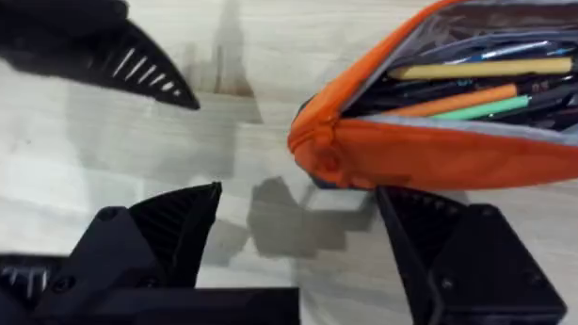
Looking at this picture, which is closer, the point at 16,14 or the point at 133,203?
the point at 16,14

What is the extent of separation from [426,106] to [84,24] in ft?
0.709

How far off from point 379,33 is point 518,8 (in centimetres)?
11.4

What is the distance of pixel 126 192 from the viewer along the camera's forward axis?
1.156 feet

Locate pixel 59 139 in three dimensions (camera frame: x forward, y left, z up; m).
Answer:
(0.376, 0.248, 0.025)

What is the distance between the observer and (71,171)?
0.370 metres

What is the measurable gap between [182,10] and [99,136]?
15.5 cm

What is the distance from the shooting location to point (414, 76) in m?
0.251

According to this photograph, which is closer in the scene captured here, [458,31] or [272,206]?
[458,31]

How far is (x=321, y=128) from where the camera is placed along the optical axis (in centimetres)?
21.3

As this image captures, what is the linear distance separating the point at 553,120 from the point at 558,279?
12.0 cm

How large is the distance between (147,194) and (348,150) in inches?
8.74

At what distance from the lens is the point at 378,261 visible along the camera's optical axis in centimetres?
28.7

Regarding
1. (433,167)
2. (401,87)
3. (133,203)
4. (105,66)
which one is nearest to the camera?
(105,66)

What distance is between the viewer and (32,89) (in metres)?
0.388

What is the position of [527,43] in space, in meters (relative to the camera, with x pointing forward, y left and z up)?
(0.237, -0.167, 0.083)

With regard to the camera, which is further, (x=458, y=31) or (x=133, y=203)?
(x=133, y=203)

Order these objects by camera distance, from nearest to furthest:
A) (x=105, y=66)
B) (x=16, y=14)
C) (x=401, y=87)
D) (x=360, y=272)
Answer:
(x=16, y=14) → (x=105, y=66) → (x=401, y=87) → (x=360, y=272)

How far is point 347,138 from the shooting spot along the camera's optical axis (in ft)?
0.703

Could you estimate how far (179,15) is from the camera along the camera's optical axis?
13.64 inches

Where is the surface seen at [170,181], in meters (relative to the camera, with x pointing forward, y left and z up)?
(0.340, 0.116, -0.018)

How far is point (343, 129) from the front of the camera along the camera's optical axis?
8.32 inches

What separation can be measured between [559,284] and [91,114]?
449 millimetres
